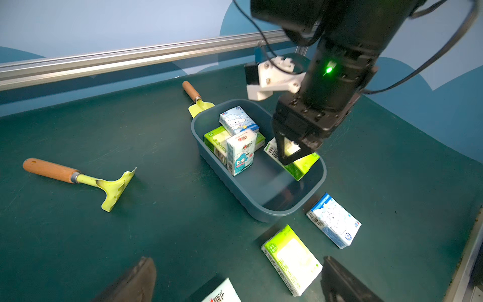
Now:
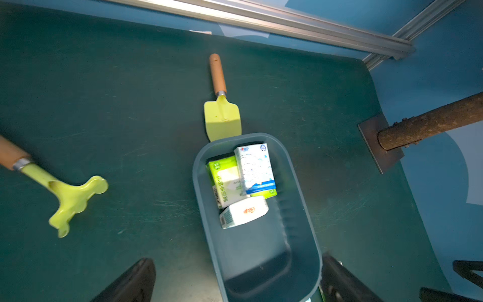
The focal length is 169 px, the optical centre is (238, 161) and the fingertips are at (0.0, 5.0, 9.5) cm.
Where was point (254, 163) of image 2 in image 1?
[235, 118]
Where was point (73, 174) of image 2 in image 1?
[110, 176]
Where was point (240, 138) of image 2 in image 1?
[218, 106]
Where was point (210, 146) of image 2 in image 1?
[196, 118]
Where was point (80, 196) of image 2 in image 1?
[119, 187]
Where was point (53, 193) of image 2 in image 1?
[100, 188]
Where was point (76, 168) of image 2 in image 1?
[111, 172]
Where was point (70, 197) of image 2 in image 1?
[112, 190]
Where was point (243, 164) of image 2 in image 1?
[228, 121]
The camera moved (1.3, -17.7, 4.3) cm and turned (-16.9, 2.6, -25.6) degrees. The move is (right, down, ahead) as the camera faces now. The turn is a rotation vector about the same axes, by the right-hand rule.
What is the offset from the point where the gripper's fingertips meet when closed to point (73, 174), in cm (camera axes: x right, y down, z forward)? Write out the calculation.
Same point in image 1: (110, 176)
Lens distortion: small
Corrected for the turn = (110, 176) rotated by (16.9, -2.6, 25.6) degrees = (106, 61)
Shift in y = 61 − 174 = -113 px
Pixels from centre = 61 − 161 = -100 px
Depth = (focal length × move down − pixels from centre × move ahead) ÷ shift = (169 × (-17.7) − (-100) × 4.3) ÷ (-113) = (-2991.3 − (-430)) ÷ (-113) = -2561.3 ÷ (-113) = 22.7 cm
Right of the camera ≈ -22.3 cm
Down from the camera ≈ 1.5 cm
From the fingertips = (right, down, depth) − fingertips = (-22.3, 1.5, 22.7) − (0.0, 5.0, 9.5) = (-22.3, -3.5, 13.2) cm
Between the fingers? no
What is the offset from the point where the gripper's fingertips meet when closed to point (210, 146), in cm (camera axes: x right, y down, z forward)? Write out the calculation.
Same point in image 1: (196, 118)
Lens distortion: small
Corrected for the turn = (196, 118) rotated by (16.9, -2.6, 25.6) degrees = (220, 40)
Shift in y = 40 − 146 = -106 px
Pixels from centre = 40 − 161 = -121 px
Depth = (focal length × move down − pixels from centre × move ahead) ÷ shift = (169 × (-17.7) − (-121) × 4.3) ÷ (-106) = (-2991.3 − (-520.3)) ÷ (-106) = -2471 ÷ (-106) = 23.3 cm
Right of the camera = (x − centre x) × depth ÷ focal length = (210 − 238) × 23.3 ÷ 169 = -3.9 cm
Down from the camera = (y − centre y) × depth ÷ focal length = (146 − 161) × 23.3 ÷ 169 = -2.1 cm
From the fingertips = (right, down, depth) − fingertips = (-3.9, -2.1, 23.3) − (0.0, 5.0, 9.5) = (-3.9, -7.1, 13.8) cm
Between the fingers? no
